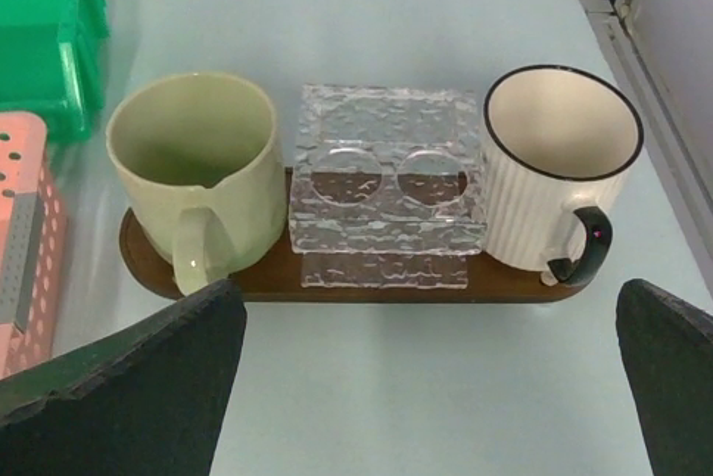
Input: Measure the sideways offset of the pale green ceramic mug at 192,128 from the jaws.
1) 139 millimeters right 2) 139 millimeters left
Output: 2)
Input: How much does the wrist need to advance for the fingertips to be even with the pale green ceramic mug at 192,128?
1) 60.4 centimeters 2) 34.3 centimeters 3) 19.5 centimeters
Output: 3)
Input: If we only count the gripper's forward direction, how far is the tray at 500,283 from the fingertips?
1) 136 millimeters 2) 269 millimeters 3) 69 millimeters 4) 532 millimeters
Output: 1)
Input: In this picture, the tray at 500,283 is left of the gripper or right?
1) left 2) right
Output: 2)
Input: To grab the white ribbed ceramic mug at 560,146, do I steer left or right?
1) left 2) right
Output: 2)
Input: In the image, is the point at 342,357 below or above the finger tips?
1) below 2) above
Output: 1)
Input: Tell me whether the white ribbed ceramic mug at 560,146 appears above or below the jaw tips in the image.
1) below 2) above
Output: 2)
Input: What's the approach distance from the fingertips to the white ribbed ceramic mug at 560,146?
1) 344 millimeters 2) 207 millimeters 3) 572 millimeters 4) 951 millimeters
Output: 2)
